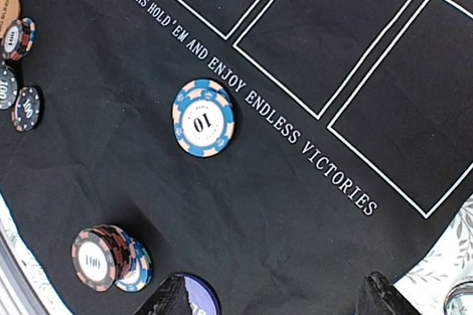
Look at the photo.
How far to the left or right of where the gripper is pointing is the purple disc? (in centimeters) left 4.1cm
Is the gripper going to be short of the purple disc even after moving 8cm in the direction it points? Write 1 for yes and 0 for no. 0
